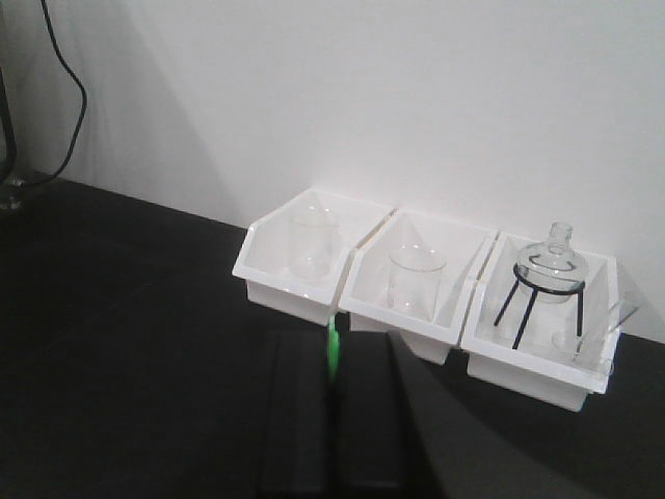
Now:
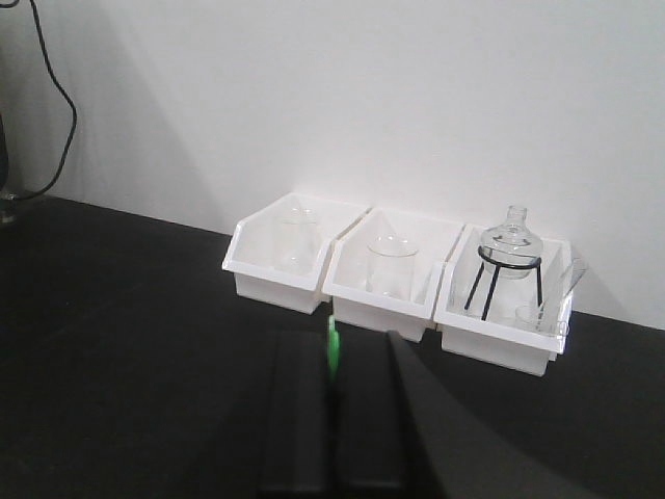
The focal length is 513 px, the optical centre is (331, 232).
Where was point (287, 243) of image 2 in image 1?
[303, 245]
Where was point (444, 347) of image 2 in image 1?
[469, 373]
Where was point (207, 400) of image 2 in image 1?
[210, 430]
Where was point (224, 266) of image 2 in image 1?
[235, 272]
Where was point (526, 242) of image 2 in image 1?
[569, 266]
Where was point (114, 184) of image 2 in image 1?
[126, 170]
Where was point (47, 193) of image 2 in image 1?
[57, 178]
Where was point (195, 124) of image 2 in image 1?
[210, 111]
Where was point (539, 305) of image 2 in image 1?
[579, 334]
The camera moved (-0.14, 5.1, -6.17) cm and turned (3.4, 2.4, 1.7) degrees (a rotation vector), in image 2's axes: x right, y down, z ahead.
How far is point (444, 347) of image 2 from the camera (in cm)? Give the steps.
In image 1: (469, 373)
Lens distortion: small
With the camera's turn undone = (469, 373) rotated by (-3.4, -2.4, -1.7) degrees = (453, 401)
Disparity in y = 401 - 347 = 54 px
Pixels from centre = 401 - 232 = 169 px
Depth = (focal length * move down - pixels from centre * move ahead) / disparity = (513 * 5.1 - 169 * (-6.17)) / 54 = (2616.3 - (-1042.73)) / 54 = 3659.03 / 54 = 67.8 cm
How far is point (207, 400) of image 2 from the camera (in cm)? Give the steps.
In image 1: (210, 430)
Lens distortion: small
With the camera's turn undone = (210, 430) rotated by (-3.4, -2.4, -1.7) degrees = (190, 472)
Disparity in y = 472 - 400 = 72 px
Pixels from centre = 472 - 232 = 240 px
Depth = (focal length * move down - pixels from centre * move ahead) / disparity = (513 * 5.1 - 240 * (-6.17)) / 72 = (2616.3 - (-1480.8)) / 72 = 4097.1 / 72 = 56.9 cm
